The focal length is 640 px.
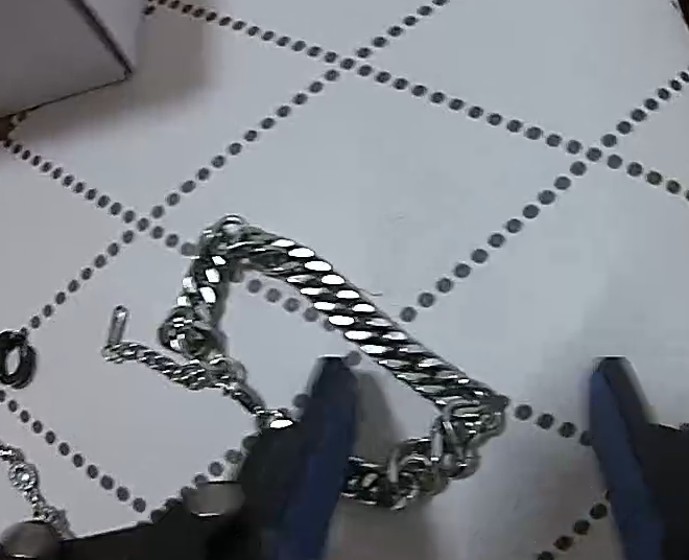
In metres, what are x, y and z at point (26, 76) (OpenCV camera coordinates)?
(-0.088, -0.050, 0.152)

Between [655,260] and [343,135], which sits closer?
[655,260]

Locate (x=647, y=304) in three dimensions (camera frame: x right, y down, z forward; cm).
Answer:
(6.1, 0.6, 12.1)

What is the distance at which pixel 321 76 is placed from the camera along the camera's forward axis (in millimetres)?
150

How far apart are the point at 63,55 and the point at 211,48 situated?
4.0cm

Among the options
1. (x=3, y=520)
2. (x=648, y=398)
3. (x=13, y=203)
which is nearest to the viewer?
(x=648, y=398)

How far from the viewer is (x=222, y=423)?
135 millimetres

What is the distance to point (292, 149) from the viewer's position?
0.15 meters

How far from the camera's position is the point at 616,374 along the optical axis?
0.10 metres

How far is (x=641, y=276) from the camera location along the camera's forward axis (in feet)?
0.40

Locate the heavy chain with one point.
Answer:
(373, 330)

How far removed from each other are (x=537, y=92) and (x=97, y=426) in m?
0.13

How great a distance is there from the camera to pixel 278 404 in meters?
0.13

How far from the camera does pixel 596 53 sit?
136 millimetres

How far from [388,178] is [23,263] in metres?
0.10

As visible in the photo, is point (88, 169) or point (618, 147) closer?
point (618, 147)

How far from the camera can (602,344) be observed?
122 mm

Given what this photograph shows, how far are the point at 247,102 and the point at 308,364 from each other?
0.212 feet
